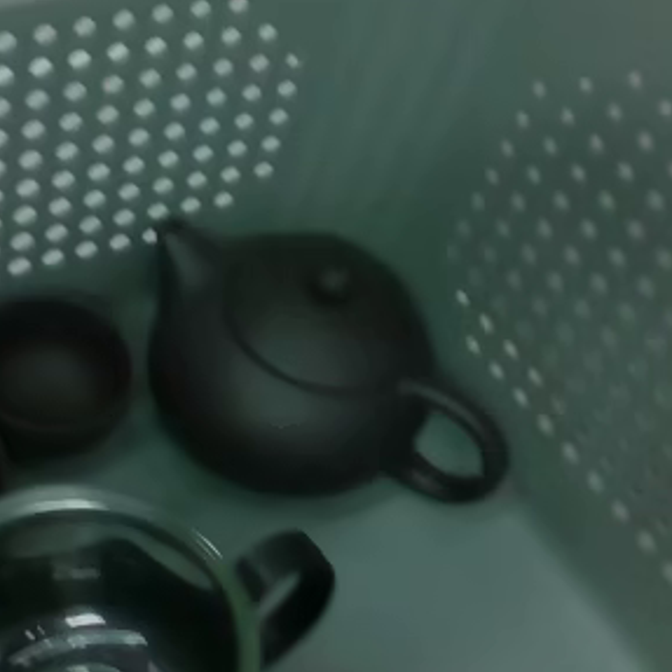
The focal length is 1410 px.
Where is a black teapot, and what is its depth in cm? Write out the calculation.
Location: (291, 359)
Edge pixels: (321, 493), (342, 239)
Size in pixels = √((342 - 321)² + (493 - 239)²) = 255 px
Actual size ≈ 6.9 cm
Distance from the camera = focal length · actual size / size in pixels = 1410 · 6.9 / 255 = 38.2 cm
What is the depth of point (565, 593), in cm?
39.4
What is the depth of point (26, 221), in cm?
37.1
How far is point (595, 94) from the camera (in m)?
0.338
